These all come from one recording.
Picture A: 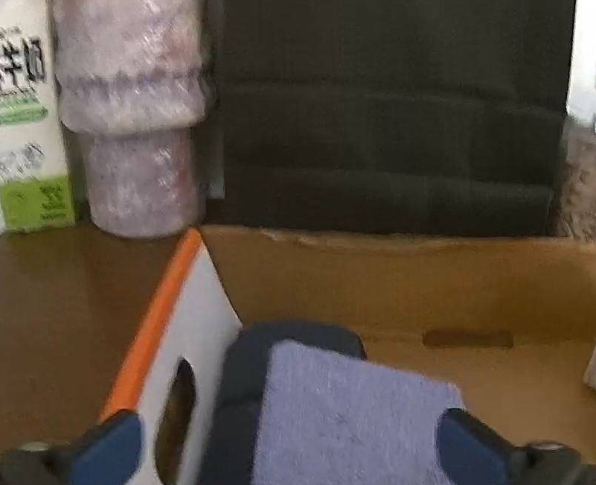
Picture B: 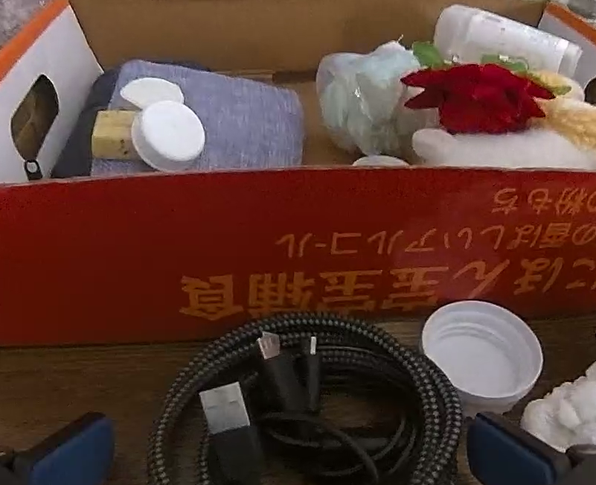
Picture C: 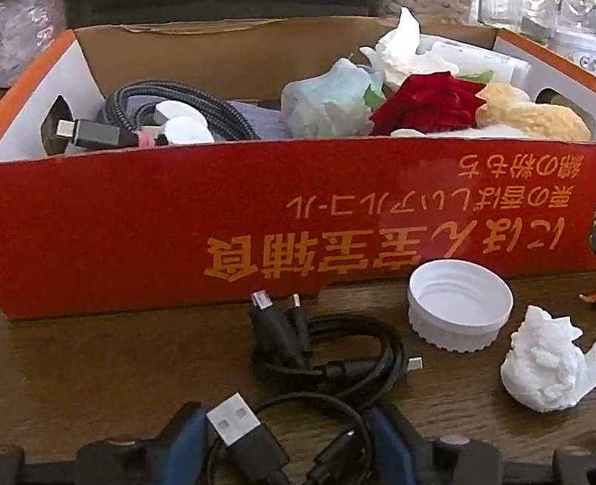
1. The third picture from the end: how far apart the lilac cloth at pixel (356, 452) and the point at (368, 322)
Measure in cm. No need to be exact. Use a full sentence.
The Euclidean distance from the lilac cloth at pixel (356, 452) to the point at (368, 322) measures 12 centimeters.
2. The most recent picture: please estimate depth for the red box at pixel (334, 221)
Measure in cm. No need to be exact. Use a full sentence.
The camera is separated from the red box at pixel (334, 221) by 20 centimeters.
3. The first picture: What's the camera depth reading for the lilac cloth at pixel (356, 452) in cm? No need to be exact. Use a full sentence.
The image puts the lilac cloth at pixel (356, 452) at a depth of 21 centimeters.
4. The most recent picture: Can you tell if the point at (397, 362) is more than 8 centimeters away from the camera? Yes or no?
yes
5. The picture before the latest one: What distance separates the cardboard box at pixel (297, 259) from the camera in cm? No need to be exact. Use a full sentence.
The depth of the cardboard box at pixel (297, 259) is 16 centimeters.
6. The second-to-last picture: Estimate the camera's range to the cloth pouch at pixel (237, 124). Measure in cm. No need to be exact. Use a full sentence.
The estimated depth of the cloth pouch at pixel (237, 124) from the camera is 26 centimeters.
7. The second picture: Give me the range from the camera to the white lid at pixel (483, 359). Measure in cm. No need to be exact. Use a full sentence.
The distance between the lens and the white lid at pixel (483, 359) is 17 centimeters.
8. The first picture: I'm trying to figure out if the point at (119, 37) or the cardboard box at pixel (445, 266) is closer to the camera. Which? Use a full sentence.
Out of the point at (119, 37) and the cardboard box at pixel (445, 266), closest to the camera is the cardboard box at pixel (445, 266).
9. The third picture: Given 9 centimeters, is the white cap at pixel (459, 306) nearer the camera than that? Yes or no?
no
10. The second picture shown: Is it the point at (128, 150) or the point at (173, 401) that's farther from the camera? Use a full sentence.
Depth comparison of the point at (128, 150) and the point at (173, 401): the farther is the point at (128, 150).
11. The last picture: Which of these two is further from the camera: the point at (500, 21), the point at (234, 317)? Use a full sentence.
Of the point at (500, 21) and the point at (234, 317), the more distant from the viewpoint is the point at (500, 21).
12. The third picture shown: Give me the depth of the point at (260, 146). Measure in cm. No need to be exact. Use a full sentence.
The point at (260, 146) sits 18 centimeters from the camera.
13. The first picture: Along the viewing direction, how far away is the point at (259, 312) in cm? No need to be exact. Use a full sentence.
The distance from the camera to the point at (259, 312) comes out to 33 centimeters.
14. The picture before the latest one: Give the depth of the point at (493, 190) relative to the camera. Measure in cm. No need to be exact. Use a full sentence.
The camera is separated from the point at (493, 190) by 15 centimeters.
